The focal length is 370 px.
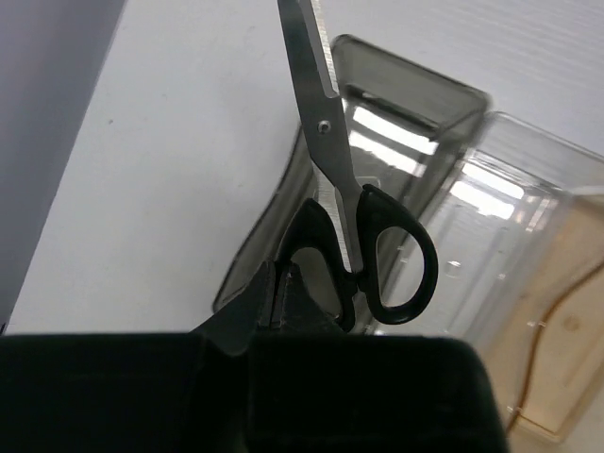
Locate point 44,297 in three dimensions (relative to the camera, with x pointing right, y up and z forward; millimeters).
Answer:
(-201, -54, 295)

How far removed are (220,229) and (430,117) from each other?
15.7cm

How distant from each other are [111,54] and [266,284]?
24.5 cm

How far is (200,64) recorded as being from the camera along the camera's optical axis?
259 mm

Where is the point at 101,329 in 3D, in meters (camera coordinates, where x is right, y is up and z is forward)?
(-0.152, -0.078, 0.289)

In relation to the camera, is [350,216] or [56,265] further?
[56,265]

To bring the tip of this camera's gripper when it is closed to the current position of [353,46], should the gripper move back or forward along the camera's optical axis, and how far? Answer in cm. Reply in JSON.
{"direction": "forward", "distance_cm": 3.0}

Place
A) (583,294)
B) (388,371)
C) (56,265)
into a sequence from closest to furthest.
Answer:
(388,371) < (583,294) < (56,265)

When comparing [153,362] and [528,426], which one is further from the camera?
[528,426]

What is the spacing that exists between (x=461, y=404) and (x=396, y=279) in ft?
0.822

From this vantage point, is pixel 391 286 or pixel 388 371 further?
pixel 391 286

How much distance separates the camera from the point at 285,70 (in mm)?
250

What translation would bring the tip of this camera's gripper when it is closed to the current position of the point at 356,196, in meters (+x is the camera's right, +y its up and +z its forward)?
(0.029, 0.029, -0.009)

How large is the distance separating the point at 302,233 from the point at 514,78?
0.602 ft

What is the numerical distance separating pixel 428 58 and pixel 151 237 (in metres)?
0.228

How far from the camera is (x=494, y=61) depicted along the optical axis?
0.229m

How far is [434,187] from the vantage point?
24.1cm

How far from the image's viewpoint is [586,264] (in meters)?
0.230

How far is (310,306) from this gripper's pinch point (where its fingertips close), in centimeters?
5.3

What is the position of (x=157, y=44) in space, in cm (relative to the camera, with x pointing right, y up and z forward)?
(-9.8, 13.2, 26.3)

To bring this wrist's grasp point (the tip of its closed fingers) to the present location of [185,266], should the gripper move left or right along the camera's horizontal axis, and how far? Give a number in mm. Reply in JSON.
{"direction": "left", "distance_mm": 75}

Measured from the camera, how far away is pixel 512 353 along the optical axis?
0.792ft

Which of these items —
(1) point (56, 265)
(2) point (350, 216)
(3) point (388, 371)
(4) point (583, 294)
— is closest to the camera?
(3) point (388, 371)

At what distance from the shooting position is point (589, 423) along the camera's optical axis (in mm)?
238

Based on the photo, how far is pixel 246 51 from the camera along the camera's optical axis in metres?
0.253

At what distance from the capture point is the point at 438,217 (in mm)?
241

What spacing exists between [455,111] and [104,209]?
24.9 cm
